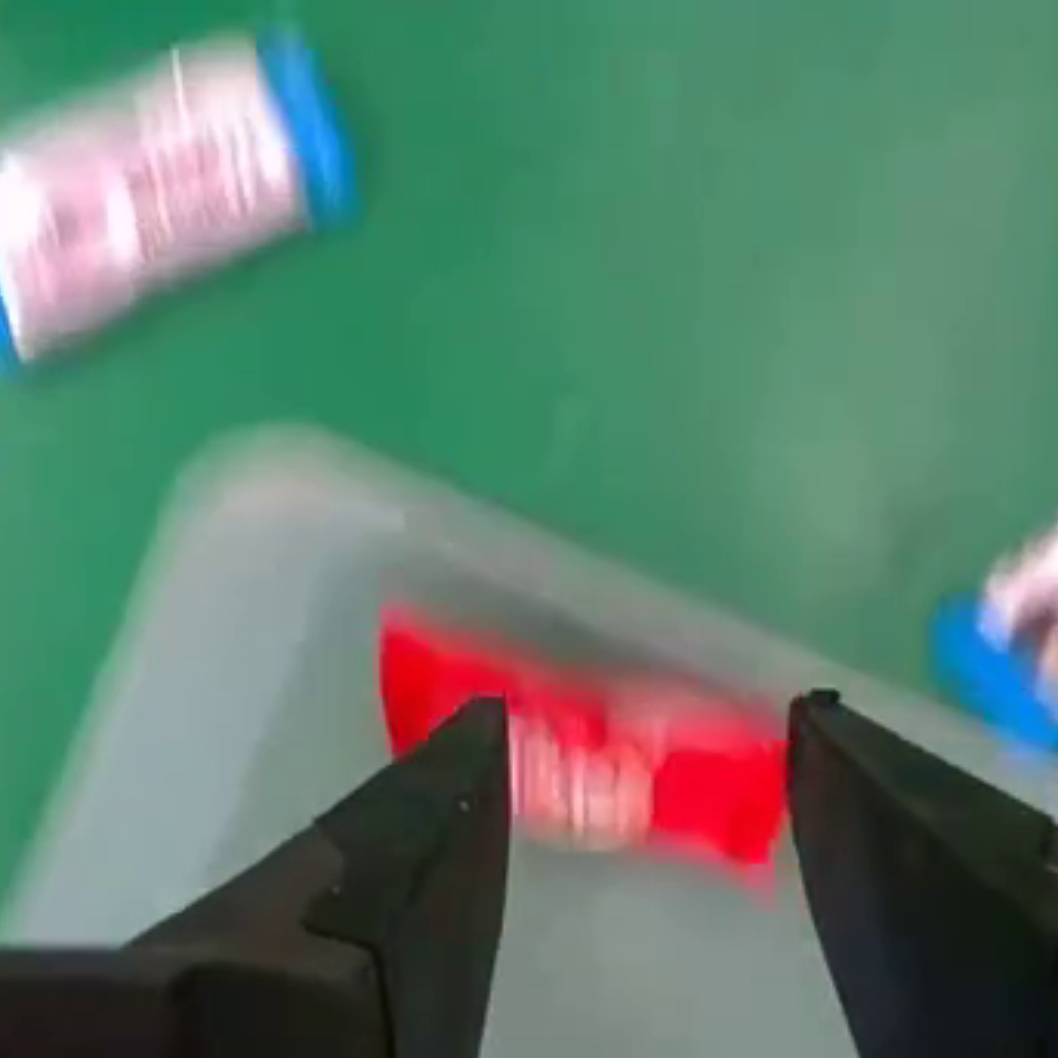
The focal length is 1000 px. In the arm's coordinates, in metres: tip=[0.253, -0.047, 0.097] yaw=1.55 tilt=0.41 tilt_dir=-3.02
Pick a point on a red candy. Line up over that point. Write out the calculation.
Red candy: at (596, 769)
Spot straight below the gripper: (642, 685)
Gap right in the picture ≈ -0.009 m
Gap up in the picture ≈ -0.013 m
Picture right, in the arm's axes = (cos(yaw), sin(yaw)) = (cos(1.55), sin(1.55)) = (0.021, 1.000)
Picture up, in the arm's axes = (-sin(yaw), cos(yaw)) = (-1.000, 0.021)
Move = gap right × picture right + gap up × picture up = -0.009 × (0.021, 1.000) + (-0.013) × (-1.000, 0.021) = (0.013, -0.009) m
New position = tip + move = (0.253, -0.047) + (0.013, -0.009) = (0.266, -0.056) m
Distance to move = √(0.013² + (-0.009)²) = 0.016 m
Lined up before moving (within 0.02 m)? 0.016 < 0.02, so yes
